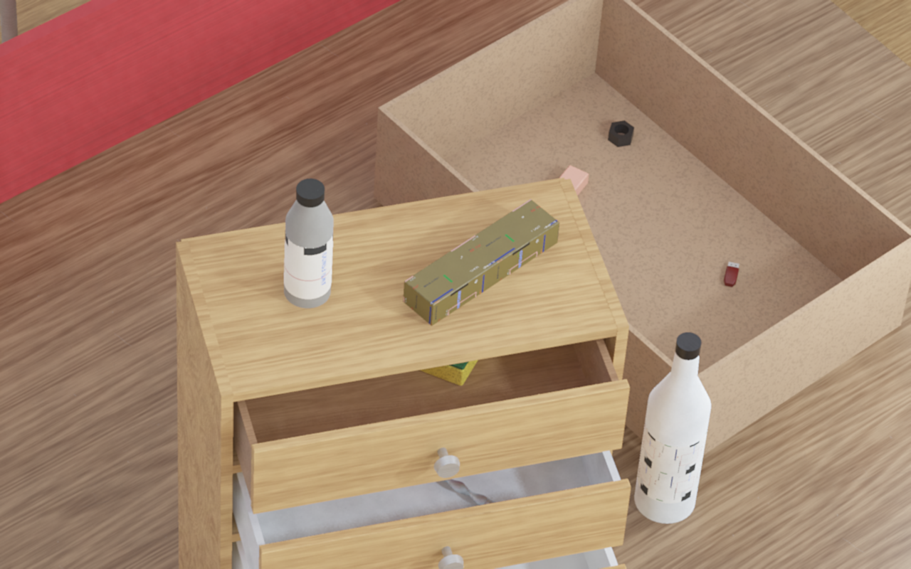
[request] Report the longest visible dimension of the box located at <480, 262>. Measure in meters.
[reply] 0.19
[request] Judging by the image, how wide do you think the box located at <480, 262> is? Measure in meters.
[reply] 0.06
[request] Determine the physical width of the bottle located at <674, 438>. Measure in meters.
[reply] 0.07
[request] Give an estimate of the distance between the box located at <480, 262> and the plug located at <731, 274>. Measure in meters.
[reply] 0.93
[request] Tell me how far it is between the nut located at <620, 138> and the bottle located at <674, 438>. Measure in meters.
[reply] 0.66
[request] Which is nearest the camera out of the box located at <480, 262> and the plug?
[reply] box
